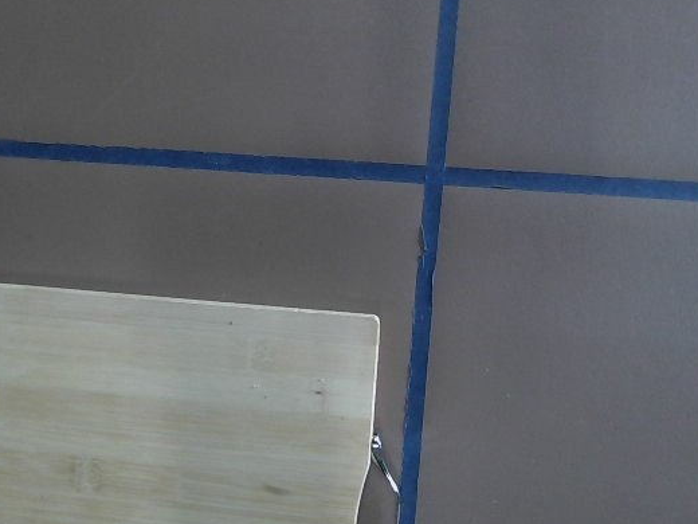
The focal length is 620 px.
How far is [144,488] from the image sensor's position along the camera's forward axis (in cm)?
34.3

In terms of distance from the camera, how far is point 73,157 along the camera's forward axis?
14.33 inches

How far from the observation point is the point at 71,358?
1.143 ft

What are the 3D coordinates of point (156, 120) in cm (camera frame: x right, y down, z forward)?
(-11.1, -8.1, 36.0)

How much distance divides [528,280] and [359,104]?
13.6 cm

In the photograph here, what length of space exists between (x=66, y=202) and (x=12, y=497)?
0.171 m

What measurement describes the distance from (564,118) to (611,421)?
0.167 m

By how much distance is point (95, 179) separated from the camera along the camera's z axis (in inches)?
14.27

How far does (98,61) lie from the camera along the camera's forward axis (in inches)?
14.32

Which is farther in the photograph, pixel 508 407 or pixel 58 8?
pixel 58 8

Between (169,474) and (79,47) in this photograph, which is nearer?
(169,474)

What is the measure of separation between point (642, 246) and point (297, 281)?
19.0 centimetres

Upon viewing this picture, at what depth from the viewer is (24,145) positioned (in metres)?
0.367

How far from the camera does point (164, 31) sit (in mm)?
361

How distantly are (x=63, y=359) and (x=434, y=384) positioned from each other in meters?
0.208

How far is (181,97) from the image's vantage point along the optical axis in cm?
35.9

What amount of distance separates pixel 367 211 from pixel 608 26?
0.164 meters

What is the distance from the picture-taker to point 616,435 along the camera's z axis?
0.335 metres

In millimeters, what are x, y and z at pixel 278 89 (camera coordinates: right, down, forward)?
(-40, -98, 354)

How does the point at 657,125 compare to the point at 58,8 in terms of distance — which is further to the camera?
the point at 58,8

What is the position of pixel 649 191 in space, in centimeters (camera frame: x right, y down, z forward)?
(16.2, -3.8, 33.5)
